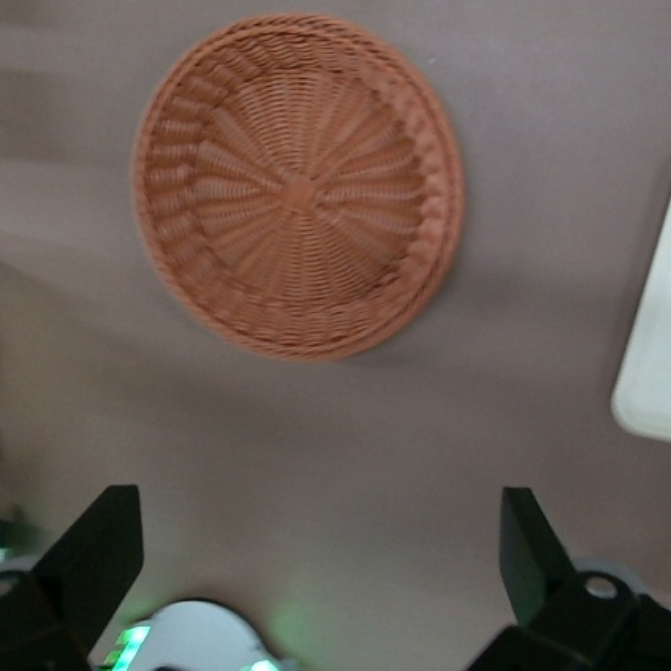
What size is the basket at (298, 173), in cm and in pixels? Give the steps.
Actual size ≈ 28.9 cm
Opposite edges: (298, 15), (298, 358)
Size in pixels = 358 - 15 = 343 px
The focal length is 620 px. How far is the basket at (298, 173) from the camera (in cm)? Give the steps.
Distance from the camera = focal length * actual size / size in pixels = 620 * 28.9 / 343 = 52.2 cm
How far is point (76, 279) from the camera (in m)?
0.643
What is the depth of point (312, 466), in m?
0.651
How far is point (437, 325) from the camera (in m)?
0.587
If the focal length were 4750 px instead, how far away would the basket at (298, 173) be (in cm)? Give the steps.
Distance from the camera = focal length * actual size / size in pixels = 4750 * 28.9 / 343 = 400.2 cm
